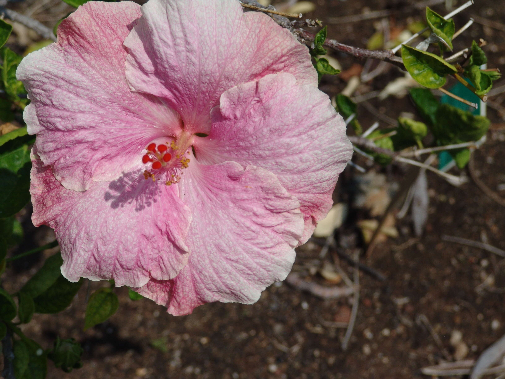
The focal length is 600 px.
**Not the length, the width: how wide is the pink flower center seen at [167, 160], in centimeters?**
2.1

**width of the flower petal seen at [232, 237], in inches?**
2.3

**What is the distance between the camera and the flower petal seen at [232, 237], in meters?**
0.264

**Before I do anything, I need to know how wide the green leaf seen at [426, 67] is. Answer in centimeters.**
1.4

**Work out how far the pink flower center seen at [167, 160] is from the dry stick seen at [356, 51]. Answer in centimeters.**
10.0

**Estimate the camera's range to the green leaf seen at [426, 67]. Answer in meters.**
0.269

